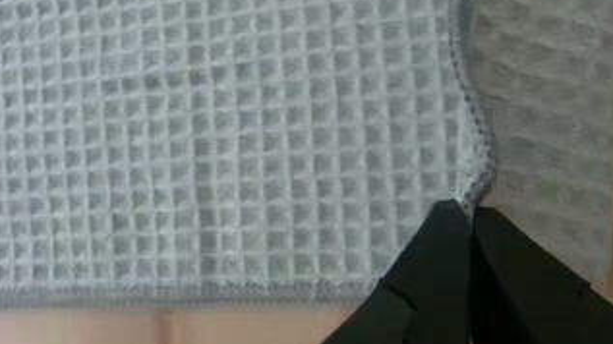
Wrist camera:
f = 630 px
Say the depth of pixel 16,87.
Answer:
Roughly 20.6 centimetres.
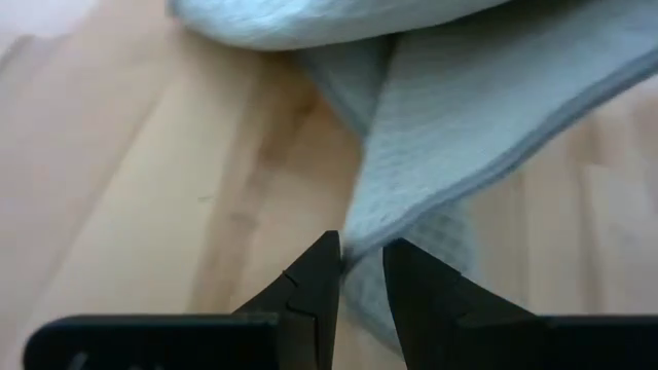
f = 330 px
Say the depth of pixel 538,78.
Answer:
Roughly 11.0 centimetres.
